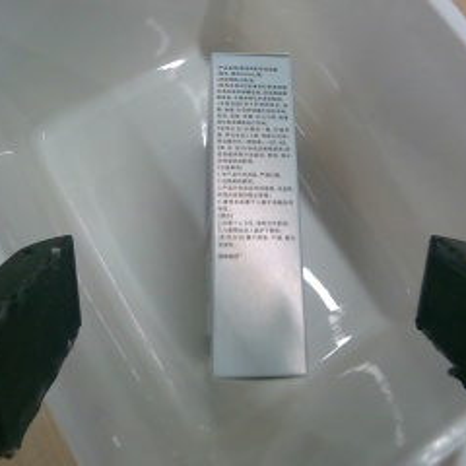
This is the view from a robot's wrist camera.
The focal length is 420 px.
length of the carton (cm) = 13.4
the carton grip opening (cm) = 3.5
